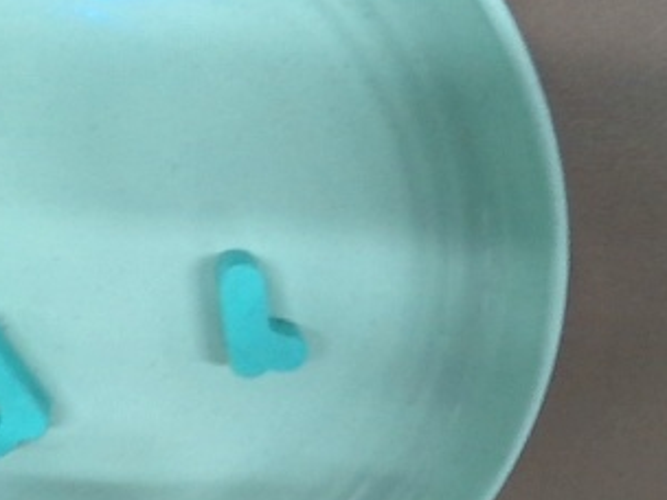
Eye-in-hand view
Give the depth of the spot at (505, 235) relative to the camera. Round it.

16 centimeters

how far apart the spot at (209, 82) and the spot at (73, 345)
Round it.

6 centimeters

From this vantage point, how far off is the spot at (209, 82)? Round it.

16 centimeters

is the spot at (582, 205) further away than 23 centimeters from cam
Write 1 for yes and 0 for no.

0

